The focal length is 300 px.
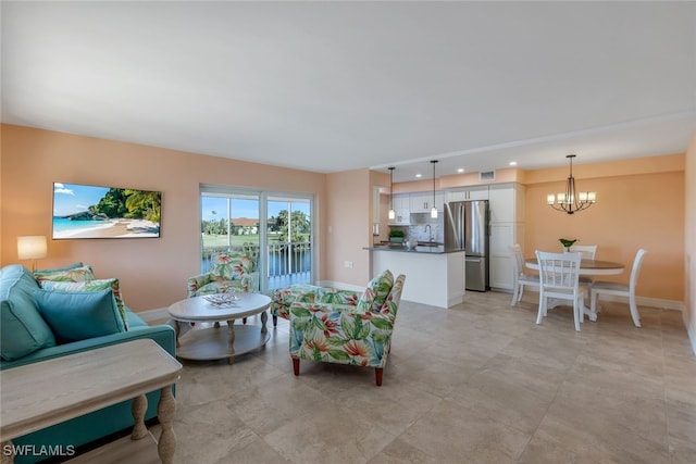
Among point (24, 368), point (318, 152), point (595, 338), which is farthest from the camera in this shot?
point (318, 152)

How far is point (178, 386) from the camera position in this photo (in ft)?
8.44

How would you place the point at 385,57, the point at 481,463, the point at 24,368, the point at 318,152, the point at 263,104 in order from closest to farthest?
the point at 24,368
the point at 481,463
the point at 385,57
the point at 263,104
the point at 318,152

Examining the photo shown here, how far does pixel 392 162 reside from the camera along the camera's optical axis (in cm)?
555

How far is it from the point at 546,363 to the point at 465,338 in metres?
0.85

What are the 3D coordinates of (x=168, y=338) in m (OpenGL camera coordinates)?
(-1.26, -0.75, -2.11)

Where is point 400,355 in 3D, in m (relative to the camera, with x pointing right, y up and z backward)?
(0.56, -1.31, -3.17)

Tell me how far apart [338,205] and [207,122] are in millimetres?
3480

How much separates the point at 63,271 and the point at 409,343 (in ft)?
12.4

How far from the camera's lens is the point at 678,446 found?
1868mm

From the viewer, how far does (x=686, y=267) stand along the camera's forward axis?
4191 mm

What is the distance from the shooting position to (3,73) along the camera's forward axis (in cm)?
227

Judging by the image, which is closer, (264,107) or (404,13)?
(404,13)

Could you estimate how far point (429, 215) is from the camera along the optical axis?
7.85 metres

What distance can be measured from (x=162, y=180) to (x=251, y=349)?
2930 millimetres

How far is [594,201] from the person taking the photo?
532 centimetres

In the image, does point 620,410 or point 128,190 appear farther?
point 128,190

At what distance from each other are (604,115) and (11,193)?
651 centimetres

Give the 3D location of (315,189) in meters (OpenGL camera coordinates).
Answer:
(-0.69, 0.91, -6.50)

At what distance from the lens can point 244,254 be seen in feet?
15.0

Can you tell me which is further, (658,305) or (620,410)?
(658,305)

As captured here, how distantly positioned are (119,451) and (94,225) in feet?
10.3

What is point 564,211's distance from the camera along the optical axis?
5836 millimetres
